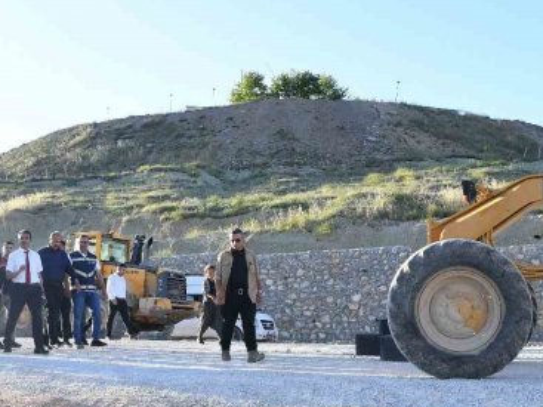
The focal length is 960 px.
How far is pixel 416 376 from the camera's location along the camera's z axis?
890 centimetres

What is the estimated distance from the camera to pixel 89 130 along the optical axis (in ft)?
245

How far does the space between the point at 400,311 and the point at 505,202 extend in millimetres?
2005

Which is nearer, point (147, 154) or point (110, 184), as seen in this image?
point (110, 184)

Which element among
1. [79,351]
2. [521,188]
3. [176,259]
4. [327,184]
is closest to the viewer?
[521,188]

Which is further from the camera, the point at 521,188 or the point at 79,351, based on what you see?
the point at 79,351

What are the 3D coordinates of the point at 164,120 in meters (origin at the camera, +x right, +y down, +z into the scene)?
(-8.34, -6.49, 75.33)

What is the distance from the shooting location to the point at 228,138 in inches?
2720

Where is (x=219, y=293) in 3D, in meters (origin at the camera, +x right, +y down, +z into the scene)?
(-0.64, 1.11, 11.78)

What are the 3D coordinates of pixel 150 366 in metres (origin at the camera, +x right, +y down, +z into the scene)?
(-1.36, 1.82, 10.72)

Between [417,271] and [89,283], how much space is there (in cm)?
804

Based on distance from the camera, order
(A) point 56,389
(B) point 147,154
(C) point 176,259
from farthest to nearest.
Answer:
(B) point 147,154 → (C) point 176,259 → (A) point 56,389

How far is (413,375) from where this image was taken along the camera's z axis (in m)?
9.14

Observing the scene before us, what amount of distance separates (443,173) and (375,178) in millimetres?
3469

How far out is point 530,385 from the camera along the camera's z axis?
780 cm

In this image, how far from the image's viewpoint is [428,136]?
71.2 meters

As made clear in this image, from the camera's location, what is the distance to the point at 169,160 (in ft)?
214

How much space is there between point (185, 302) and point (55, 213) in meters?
23.6

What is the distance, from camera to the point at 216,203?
4146 cm

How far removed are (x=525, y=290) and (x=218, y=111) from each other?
67.9 m

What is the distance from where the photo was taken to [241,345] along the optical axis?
60.1ft

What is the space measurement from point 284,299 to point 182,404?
1718cm

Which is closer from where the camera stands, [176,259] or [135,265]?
[135,265]
